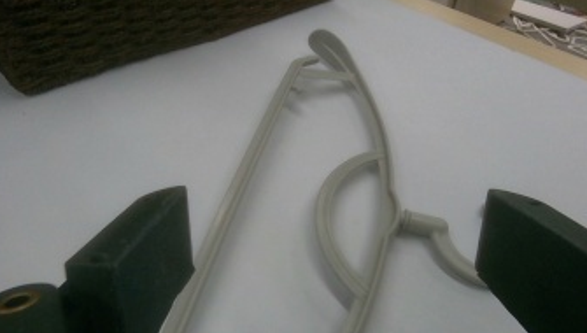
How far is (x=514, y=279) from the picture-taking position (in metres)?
0.084

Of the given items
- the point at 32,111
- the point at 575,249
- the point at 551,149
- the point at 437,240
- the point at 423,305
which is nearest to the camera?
the point at 575,249

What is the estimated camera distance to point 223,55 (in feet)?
1.299

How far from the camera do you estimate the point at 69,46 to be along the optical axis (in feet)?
1.097

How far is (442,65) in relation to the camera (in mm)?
386

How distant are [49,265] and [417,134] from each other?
0.268 m

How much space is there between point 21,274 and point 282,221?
15.1cm

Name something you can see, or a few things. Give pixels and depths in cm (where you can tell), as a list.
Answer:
- hanger (367, 181)
- basket (146, 14): 36.2 cm

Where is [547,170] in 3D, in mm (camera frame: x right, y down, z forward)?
(188, 3, 277)

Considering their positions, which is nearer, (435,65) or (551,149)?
(551,149)

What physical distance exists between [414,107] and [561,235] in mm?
273

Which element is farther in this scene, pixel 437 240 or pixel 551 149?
pixel 551 149

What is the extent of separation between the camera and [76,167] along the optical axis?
0.275 meters

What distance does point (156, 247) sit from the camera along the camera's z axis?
7.8 cm

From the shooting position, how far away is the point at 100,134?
0.302 metres

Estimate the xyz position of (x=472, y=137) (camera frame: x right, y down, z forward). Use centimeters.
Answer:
(14.4, -2.3, 30.4)

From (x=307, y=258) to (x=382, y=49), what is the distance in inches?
10.74

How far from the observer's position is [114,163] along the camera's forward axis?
0.277 metres
